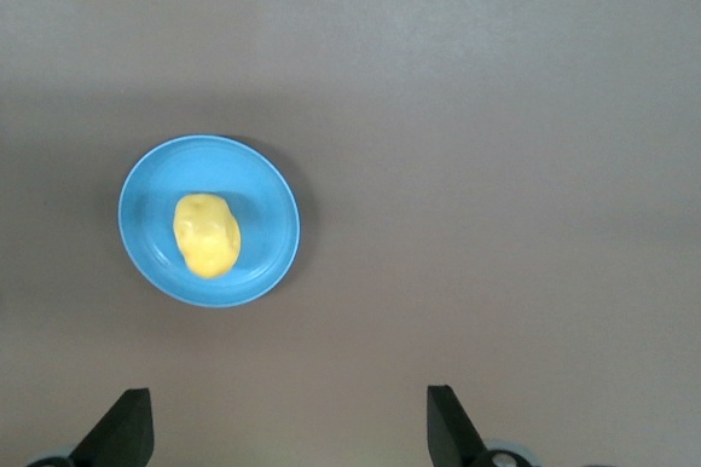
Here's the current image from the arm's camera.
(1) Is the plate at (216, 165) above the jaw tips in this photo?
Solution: Yes.
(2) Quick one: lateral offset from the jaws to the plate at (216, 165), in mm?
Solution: To line the gripper up with the plate at (216, 165), it needs to move 98mm to the left.
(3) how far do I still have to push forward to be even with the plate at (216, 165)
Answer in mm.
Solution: In the gripper's forward direction, the gap from the tips to the plate at (216, 165) measures 356mm.
